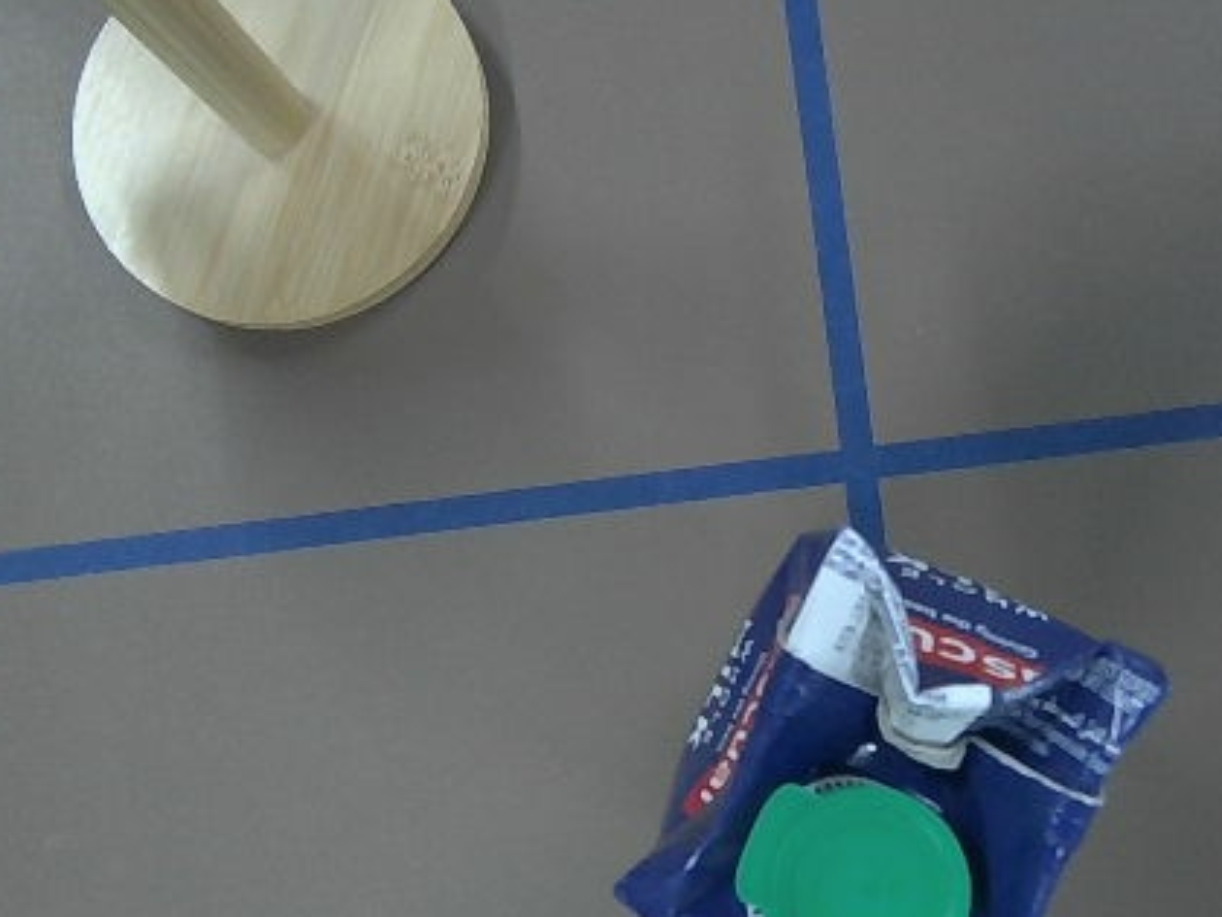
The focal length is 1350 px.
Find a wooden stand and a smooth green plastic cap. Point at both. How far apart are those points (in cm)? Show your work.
Wooden stand: at (283, 94), depth ≈ 38.9 cm
Smooth green plastic cap: at (853, 877), depth ≈ 20.1 cm
Difference in the image plane ≈ 23.3 cm
Depth difference = 38.9 − 20.1 = 18.8 cm
Straight-line distance = √(difference in the image plane² + depth difference²) = √(23.3² + 18.8²) = 29.9 cm
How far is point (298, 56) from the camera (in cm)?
41.2
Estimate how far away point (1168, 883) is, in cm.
38.9
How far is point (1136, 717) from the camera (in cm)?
19.5
